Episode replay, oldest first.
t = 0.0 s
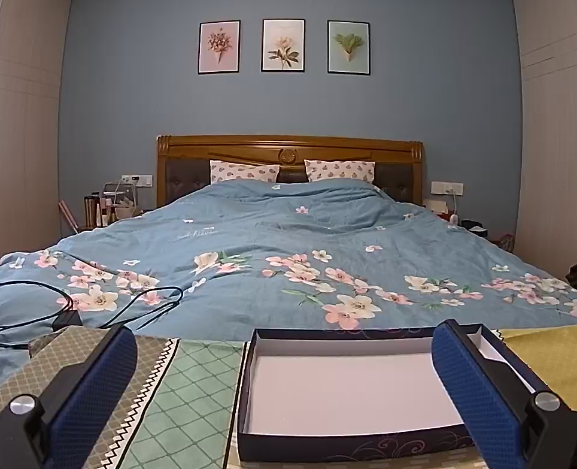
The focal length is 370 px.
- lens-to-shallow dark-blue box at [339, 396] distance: 0.35 m.
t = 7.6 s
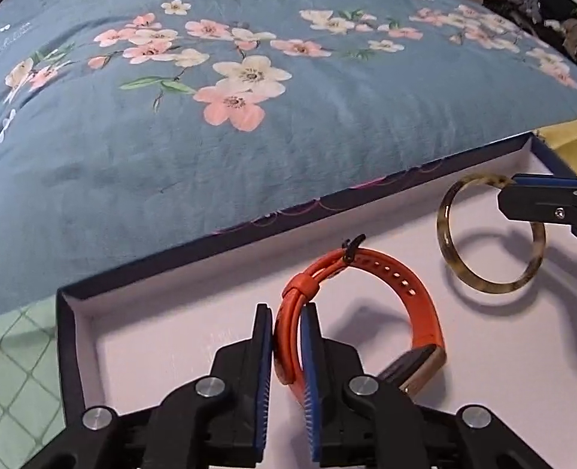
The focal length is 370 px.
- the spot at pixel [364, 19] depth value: 0.63 m.
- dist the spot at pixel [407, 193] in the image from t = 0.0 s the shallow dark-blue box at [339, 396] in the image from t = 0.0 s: 2.19 m.
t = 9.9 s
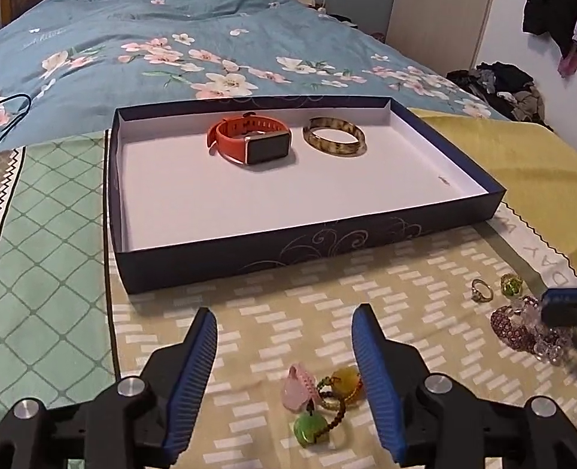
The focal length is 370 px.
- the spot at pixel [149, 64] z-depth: 0.58 m.
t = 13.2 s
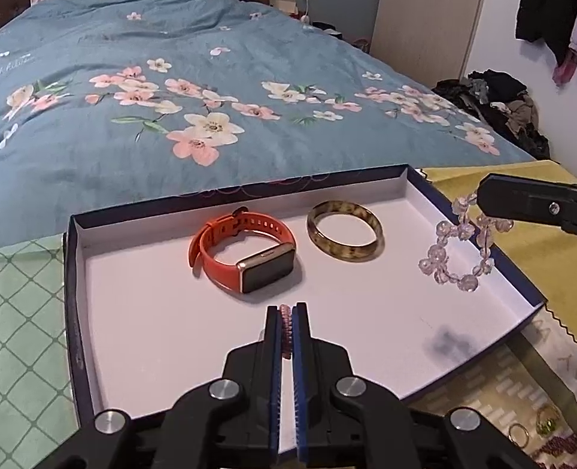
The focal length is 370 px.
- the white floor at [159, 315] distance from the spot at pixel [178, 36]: 1.21 m.
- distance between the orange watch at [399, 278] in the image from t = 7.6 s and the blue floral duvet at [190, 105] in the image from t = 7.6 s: 0.30 m.
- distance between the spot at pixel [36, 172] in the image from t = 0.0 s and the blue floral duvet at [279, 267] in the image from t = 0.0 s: 2.36 m.
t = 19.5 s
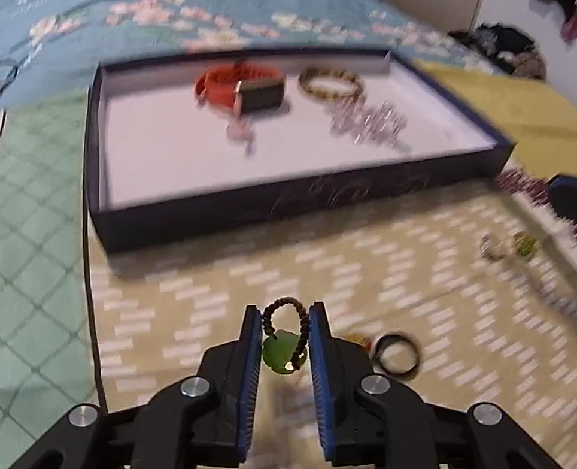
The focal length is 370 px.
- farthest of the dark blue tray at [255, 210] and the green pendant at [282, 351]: The dark blue tray.
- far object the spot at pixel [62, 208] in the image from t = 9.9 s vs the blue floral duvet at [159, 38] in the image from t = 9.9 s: The blue floral duvet at [159, 38] in the image from t = 9.9 s.
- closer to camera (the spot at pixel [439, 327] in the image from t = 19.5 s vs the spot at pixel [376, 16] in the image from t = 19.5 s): The spot at pixel [439, 327] in the image from t = 19.5 s.
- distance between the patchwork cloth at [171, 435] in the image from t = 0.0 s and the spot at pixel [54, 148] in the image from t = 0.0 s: 2.90 m.
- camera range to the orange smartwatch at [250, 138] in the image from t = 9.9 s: 0.28 m.
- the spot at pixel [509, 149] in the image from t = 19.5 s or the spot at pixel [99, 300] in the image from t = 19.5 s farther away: The spot at pixel [509, 149] in the image from t = 19.5 s.
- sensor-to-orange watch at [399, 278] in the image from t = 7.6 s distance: 0.15 m.
